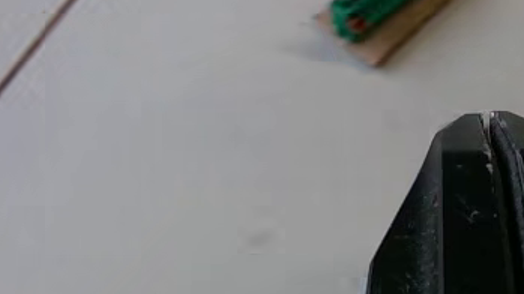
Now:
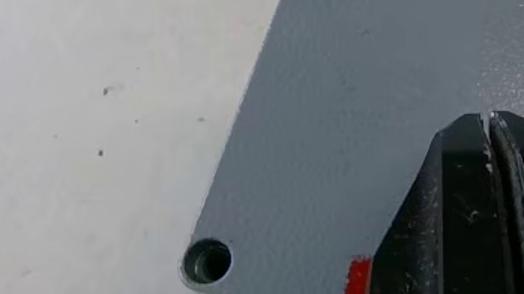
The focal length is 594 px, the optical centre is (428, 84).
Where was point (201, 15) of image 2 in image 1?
[359, 161]
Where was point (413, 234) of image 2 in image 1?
on the gripper
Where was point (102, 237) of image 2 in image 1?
out of view
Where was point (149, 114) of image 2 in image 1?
[303, 272]
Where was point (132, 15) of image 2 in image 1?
[289, 157]
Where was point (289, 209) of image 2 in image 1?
out of view
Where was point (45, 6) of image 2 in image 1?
[204, 143]
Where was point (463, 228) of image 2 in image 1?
on the gripper
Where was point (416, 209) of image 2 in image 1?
on the gripper
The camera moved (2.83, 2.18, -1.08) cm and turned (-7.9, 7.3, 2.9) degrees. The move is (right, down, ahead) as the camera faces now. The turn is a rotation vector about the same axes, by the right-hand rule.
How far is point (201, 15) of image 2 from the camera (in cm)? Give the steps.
Match in image 1: (359, 161)
Lens distortion: small
Without the rotation = (359, 161) rotated by (7.9, -7.3, -2.9) degrees = (284, 85)
Disparity in x = 284 - 201 = 83 px
Pixels from centre = 284 - 428 = -144 px
Depth = (focal length * move right - pixels from centre * move ahead) / disparity = (594 * 2.83 - (-144) * (-1.08)) / 83 = (1681.02 - 155.52) / 83 = 1525.5 / 83 = 18.4 cm
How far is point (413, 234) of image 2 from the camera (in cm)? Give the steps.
Match in image 1: it moves with the camera, so can't triangulate
Depth ~ 7.1 cm
